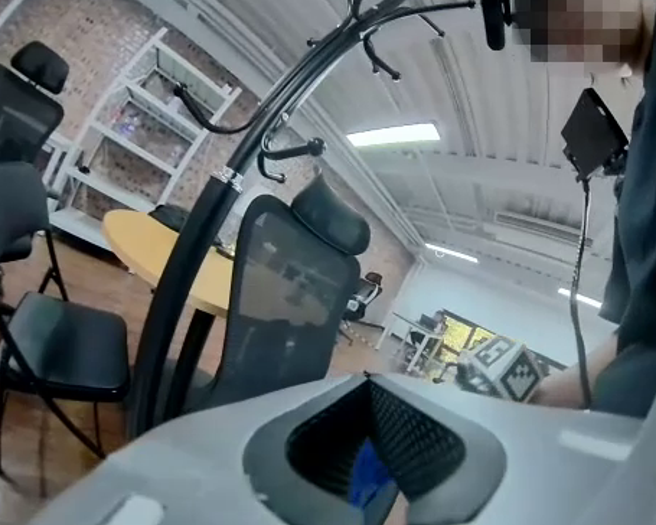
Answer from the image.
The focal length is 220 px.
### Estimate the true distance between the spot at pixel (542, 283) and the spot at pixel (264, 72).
Around 5.98 m.

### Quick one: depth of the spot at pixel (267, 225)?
Around 0.48 m.

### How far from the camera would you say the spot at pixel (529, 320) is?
Around 3.26 m.

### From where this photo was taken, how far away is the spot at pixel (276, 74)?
Around 2.06 m.

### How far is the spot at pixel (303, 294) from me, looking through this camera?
Around 0.61 m.

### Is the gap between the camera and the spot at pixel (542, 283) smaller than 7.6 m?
Yes.

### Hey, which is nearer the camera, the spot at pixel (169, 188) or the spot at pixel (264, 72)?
The spot at pixel (169, 188).

